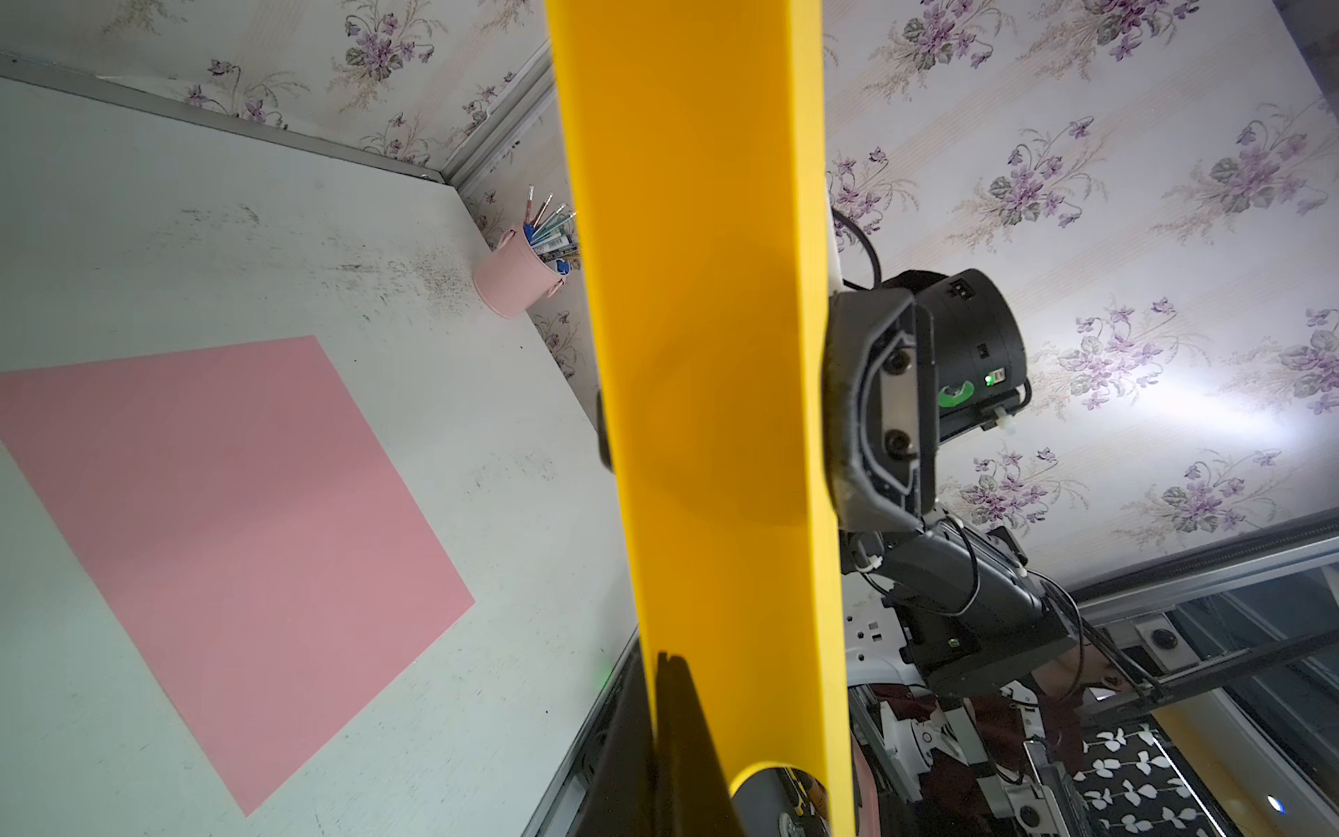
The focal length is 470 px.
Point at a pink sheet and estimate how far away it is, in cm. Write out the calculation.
Pixel: (206, 466)
Edges: (137, 357), (364, 705)
Size in pixels = √((364 - 137)² + (705 - 357)²) = 415 px
Physical size ≈ 29.7 cm
Distance from the camera = focal length · physical size / size in pixels = 470 · 29.7 / 415 = 33.6 cm
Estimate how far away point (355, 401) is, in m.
0.471
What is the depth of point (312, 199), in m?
0.541
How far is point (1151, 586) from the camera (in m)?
0.614
